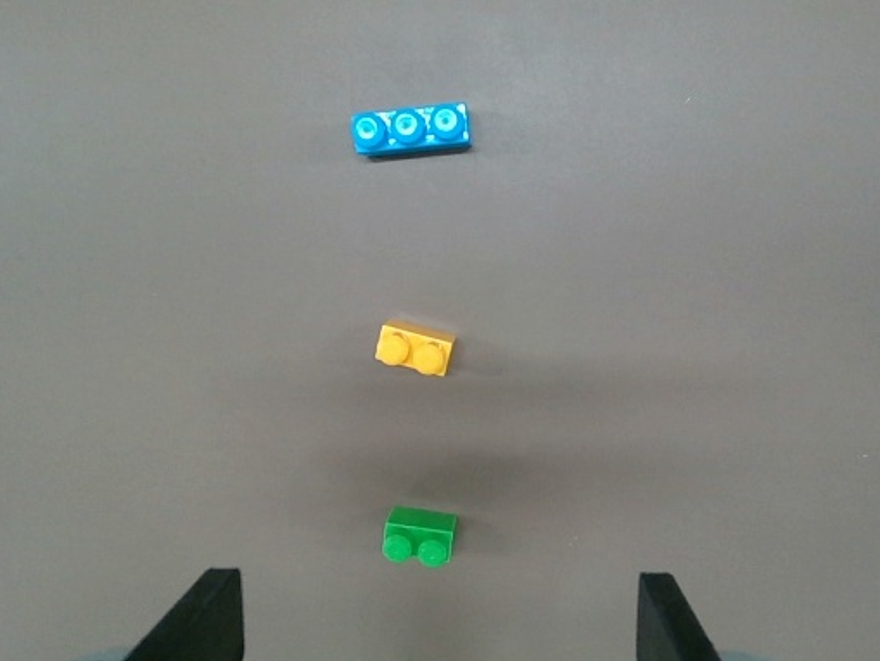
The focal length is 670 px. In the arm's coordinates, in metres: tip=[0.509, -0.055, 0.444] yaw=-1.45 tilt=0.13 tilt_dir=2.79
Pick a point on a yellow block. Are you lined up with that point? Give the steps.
Yellow block: pixel (414, 346)
Going straight down, the gripper lands at: (503, 300)
Offset right in the picture ≈ -0.076 m
Offset up in the picture ≈ -0.032 m
Picture right, in the arm's axes = (cos(yaw), sin(yaw)) = (cos(-1.45), sin(-1.45)) = (0.121, -0.993)
Picture up, in the arm's axes = (-sin(yaw), cos(yaw)) = (0.993, 0.121)
Move = offset right × picture right + offset up × picture up = -0.076 × (0.121, -0.993) + (-0.032) × (0.993, 0.121) = (-0.041, 0.072) m
Target = tip + move = (0.509, -0.055) + (-0.041, 0.072) = (0.468, 0.017) m
Length of the move = √((-0.041)² + 0.072²) = 0.083 m
Lined up (within 0.02 m)? 0.083 ≥ 0.02, so no
